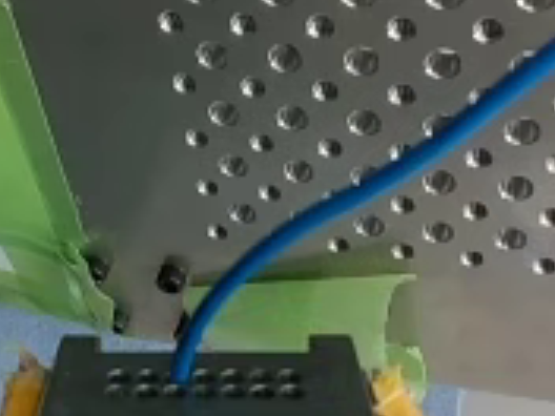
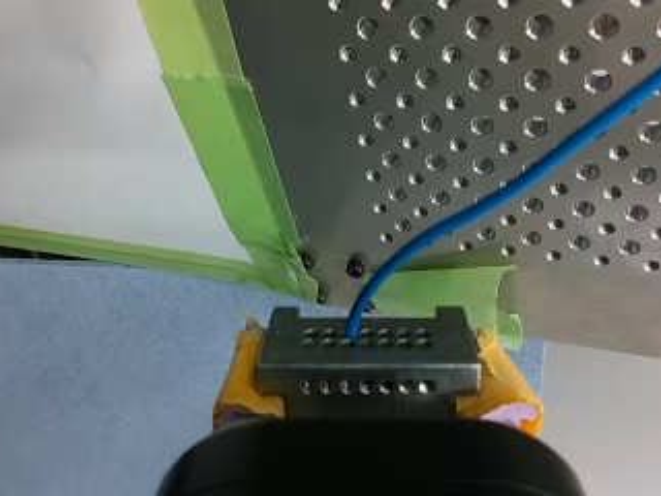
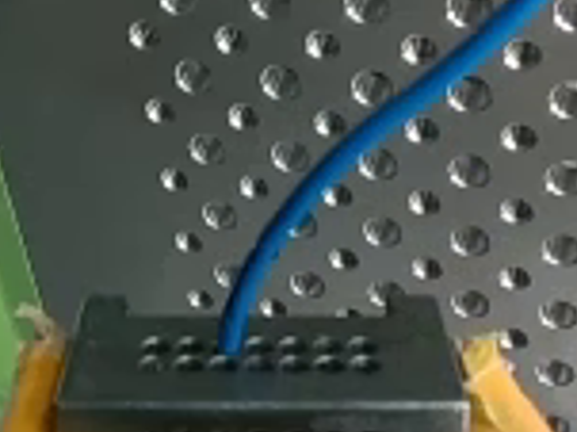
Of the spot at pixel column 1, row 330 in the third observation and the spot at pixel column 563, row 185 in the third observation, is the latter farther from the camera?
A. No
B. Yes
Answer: A.
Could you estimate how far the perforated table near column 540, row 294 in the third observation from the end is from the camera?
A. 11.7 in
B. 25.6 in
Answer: A.
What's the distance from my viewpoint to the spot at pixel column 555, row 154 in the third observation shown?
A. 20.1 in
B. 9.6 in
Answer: B.
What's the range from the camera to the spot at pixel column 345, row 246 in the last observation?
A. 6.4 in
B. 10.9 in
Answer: B.
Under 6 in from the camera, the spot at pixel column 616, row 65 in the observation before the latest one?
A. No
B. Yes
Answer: A.
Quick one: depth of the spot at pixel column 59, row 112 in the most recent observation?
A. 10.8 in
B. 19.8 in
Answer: A.
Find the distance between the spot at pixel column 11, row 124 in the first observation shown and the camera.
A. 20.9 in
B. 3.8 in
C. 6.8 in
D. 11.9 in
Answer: D.
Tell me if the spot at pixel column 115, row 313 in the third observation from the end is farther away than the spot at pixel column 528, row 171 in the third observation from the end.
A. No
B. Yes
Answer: B.
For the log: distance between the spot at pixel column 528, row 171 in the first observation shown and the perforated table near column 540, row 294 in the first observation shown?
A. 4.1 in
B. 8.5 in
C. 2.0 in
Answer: C.
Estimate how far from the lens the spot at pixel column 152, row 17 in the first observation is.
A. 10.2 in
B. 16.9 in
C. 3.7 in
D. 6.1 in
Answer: A.
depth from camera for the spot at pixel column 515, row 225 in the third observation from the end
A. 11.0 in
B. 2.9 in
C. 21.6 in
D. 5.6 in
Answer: A.
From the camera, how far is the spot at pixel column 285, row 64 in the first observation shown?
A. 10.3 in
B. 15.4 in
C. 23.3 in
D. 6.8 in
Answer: A.
